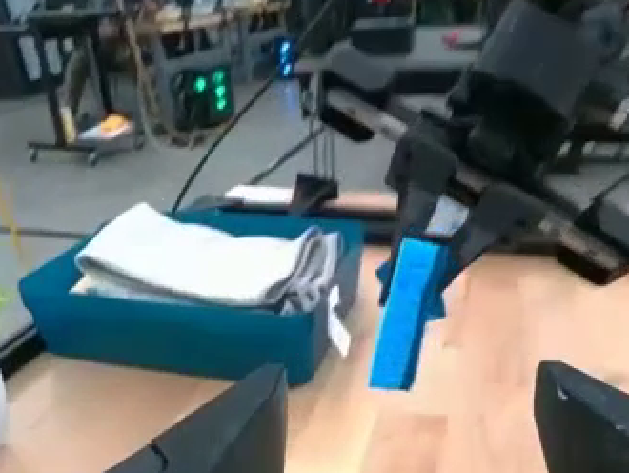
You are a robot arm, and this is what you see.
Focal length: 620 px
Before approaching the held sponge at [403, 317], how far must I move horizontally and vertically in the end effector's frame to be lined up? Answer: 1.1cm right; 4.4cm down
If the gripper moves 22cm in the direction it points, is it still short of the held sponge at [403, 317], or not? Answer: no
